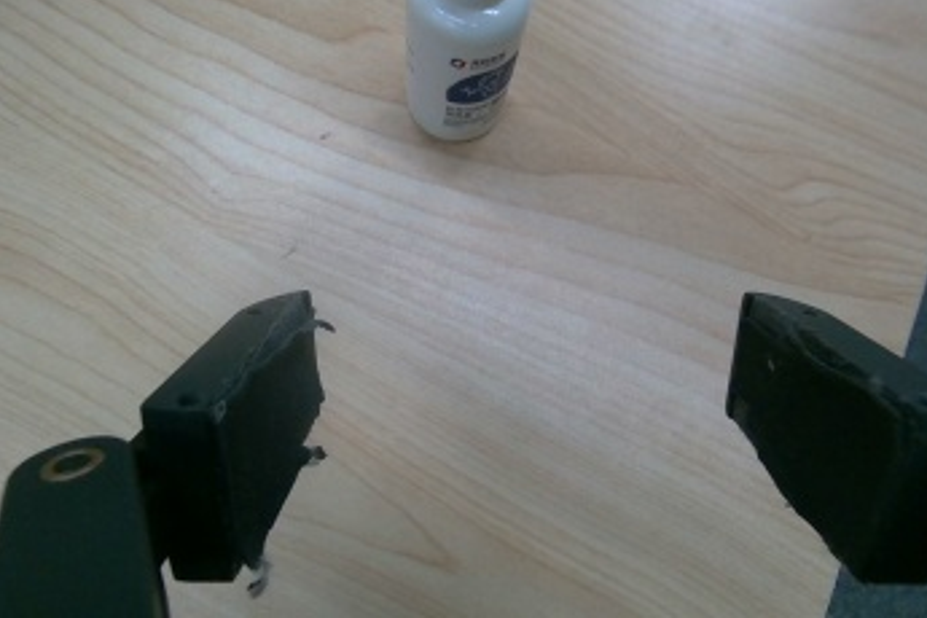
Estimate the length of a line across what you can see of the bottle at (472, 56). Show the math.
Real size ≈ 2.8 cm
Edge pixels: (409, 56), (517, 56)
Size in the image = 517 - 409 = 108 px
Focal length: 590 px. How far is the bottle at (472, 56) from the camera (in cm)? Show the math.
Depth = focal length · real size / size in the image = 590 · 2.8 / 108 = 15.3 cm
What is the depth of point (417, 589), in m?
0.150
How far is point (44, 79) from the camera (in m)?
0.174
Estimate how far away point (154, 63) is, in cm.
17.9
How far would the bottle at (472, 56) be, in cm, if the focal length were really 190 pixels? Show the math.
Depth = focal length · real size / size in the image = 190 · 2.8 / 108 = 4.9 cm
